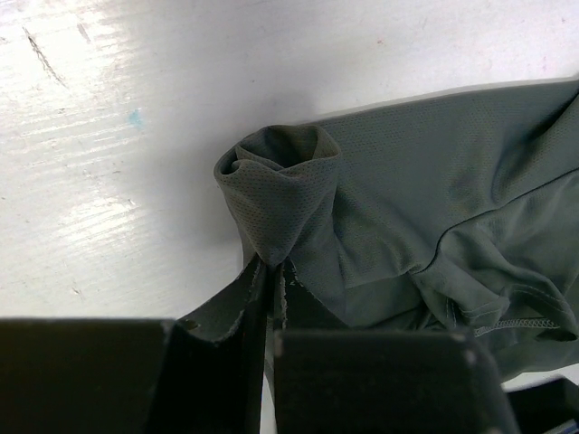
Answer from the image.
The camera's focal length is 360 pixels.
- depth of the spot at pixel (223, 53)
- 0.133 metres
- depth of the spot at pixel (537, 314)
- 0.247 metres
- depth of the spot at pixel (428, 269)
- 0.203 metres
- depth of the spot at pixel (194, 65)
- 0.132 metres
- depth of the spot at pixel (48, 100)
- 0.123 metres
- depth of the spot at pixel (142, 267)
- 0.161 metres
